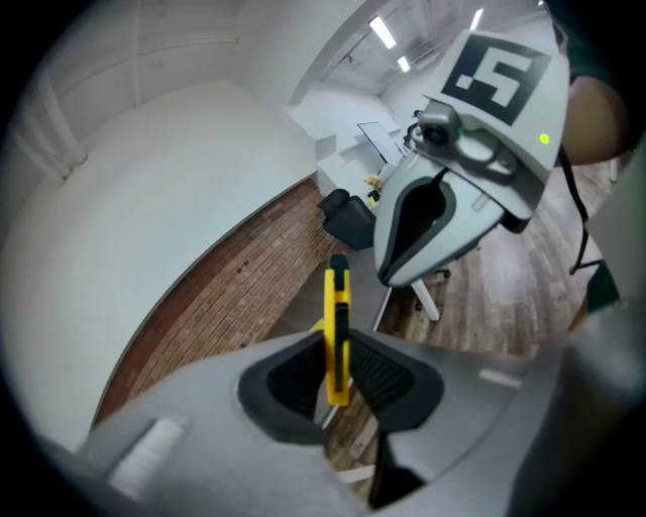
Estimate the distance that separates the spot at pixel 321,140 and the spot at pixel 262,314. (Unit: centimetres)
159.1
Say the depth of the spot at pixel 336,375. (Unit: centimetres)
10.0
what depth is the spot at pixel 262,314 at
(Unit: centimetres)
101.9
Is the spot at pixel 316,146 out past 300 cm from the camera? Reply YES or NO.
NO
Would you say the spot at pixel 225,197 or the spot at pixel 321,140 is farther from the camera?
spot at pixel 321,140
What's the camera's distance to the spot at pixel 274,137 (centimetres)?
112.9
distance from camera to the spot at pixel 297,268 (centimetres)?
124.7
